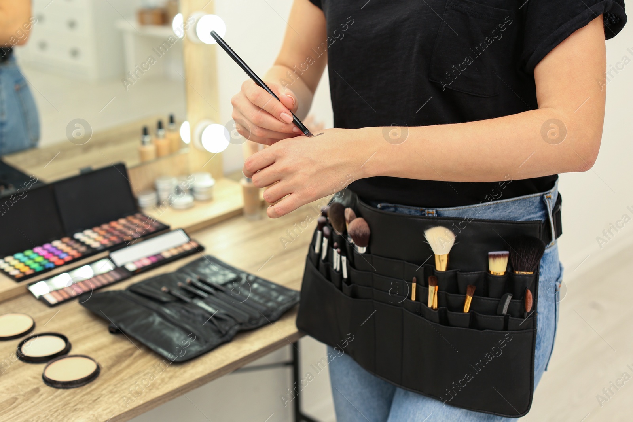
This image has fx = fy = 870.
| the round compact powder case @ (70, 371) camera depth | 118.6 centimetres |
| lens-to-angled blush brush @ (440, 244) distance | 106.9 centimetres |
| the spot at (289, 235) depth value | 157.9 centimetres |
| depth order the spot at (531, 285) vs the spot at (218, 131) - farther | the spot at (218, 131) |
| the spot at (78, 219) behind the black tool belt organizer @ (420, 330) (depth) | 40.9 centimetres |
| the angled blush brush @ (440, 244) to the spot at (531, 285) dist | 12.4 centimetres |
